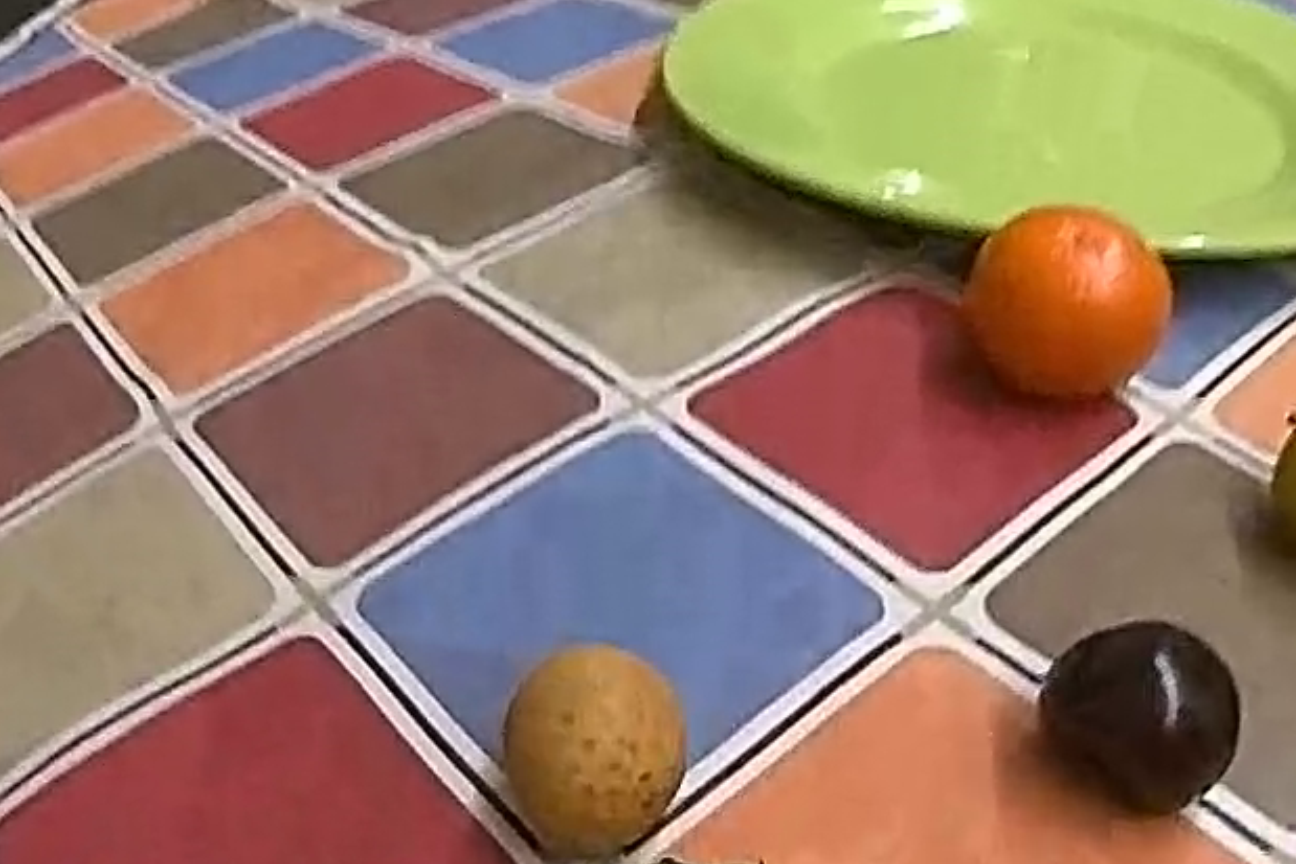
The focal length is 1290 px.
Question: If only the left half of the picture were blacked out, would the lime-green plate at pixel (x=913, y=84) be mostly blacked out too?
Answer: no

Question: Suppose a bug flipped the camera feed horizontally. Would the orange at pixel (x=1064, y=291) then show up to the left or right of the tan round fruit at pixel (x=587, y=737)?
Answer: left

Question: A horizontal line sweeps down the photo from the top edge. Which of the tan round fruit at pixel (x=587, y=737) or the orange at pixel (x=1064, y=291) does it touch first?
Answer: the orange

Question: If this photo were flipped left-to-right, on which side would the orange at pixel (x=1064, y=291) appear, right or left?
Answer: left

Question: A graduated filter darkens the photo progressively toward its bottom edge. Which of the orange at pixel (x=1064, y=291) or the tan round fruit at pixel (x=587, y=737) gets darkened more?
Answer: the tan round fruit

